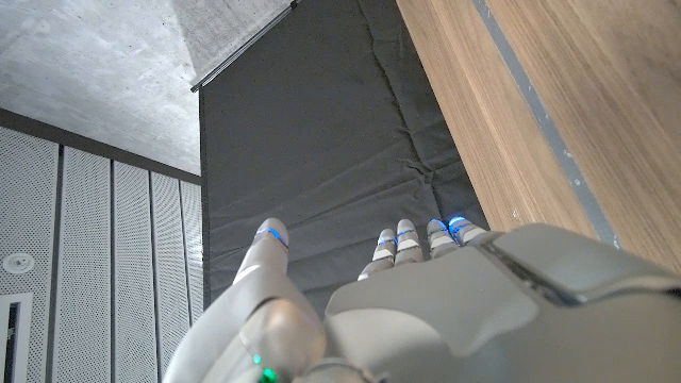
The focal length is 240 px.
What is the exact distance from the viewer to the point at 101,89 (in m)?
1.062

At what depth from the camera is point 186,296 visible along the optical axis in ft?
4.864

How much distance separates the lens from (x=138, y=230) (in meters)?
1.347

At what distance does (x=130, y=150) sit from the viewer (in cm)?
142.4

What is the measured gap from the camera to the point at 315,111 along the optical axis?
764mm

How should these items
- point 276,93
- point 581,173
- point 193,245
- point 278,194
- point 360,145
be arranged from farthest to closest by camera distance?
point 193,245
point 276,93
point 278,194
point 360,145
point 581,173

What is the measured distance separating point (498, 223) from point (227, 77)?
1.111m

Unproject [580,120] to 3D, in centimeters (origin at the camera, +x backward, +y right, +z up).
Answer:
(-17.3, 17.5, 5.6)

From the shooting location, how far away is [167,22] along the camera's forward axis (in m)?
0.883

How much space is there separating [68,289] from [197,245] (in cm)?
66.8

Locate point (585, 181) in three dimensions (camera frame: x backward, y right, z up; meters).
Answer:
(-0.185, 0.191, 0.016)

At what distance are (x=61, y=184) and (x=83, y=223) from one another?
0.187m

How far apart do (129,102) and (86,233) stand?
61.2 centimetres

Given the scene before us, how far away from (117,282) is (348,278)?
128.0 centimetres

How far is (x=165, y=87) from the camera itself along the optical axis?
111.7 cm

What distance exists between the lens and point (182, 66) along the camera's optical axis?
3.414ft

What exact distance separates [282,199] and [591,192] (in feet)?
2.238

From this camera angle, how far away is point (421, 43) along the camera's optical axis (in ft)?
1.598

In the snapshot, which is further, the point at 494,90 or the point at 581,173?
the point at 494,90

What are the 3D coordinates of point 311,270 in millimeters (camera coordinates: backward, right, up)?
(-670, -86, -176)

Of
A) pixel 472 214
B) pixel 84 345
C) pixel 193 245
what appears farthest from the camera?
pixel 193 245

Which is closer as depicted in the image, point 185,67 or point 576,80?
point 576,80
